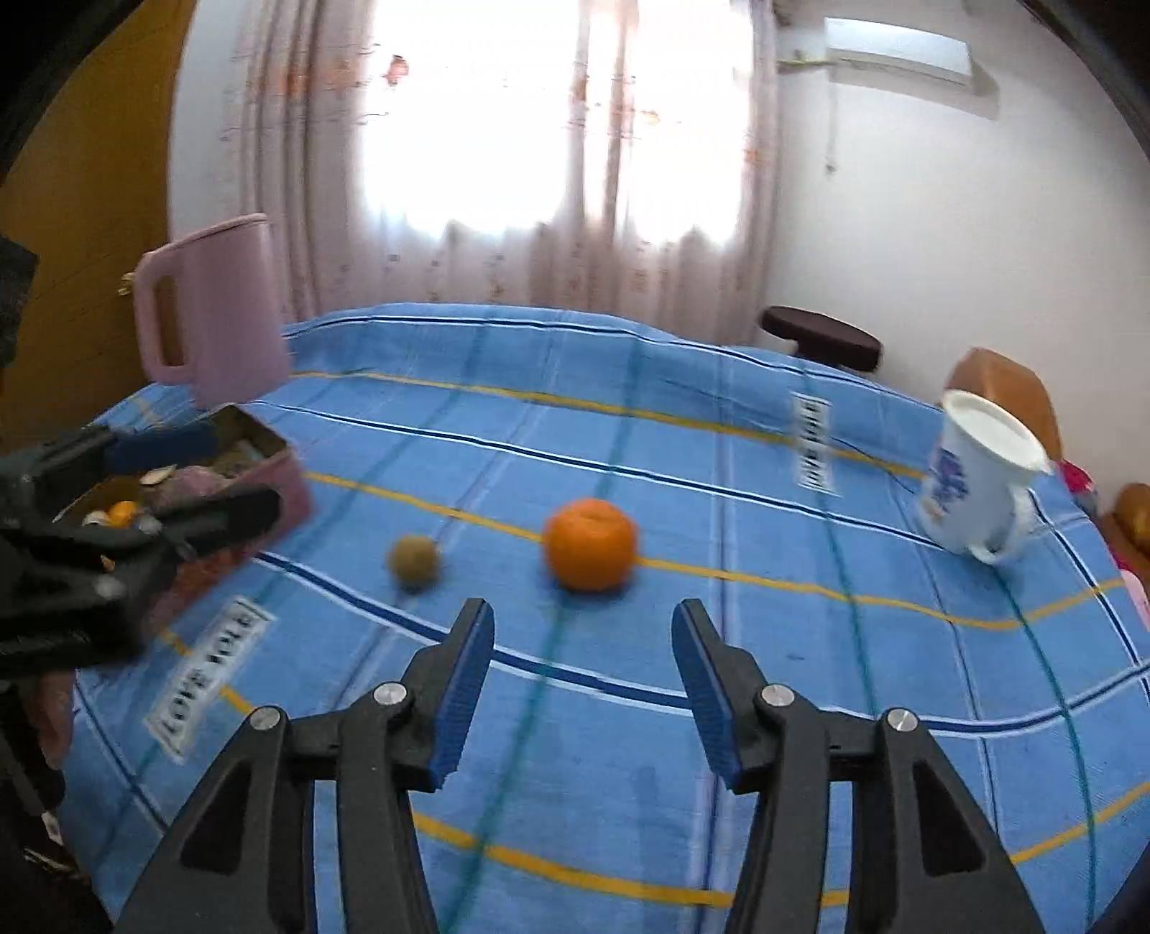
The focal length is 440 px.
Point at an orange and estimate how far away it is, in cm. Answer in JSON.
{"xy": [589, 539], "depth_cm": 20.1}
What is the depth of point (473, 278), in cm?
117.0
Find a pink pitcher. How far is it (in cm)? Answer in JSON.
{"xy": [229, 293], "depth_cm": 32.9}
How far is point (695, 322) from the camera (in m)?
1.937
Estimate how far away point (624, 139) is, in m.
1.164
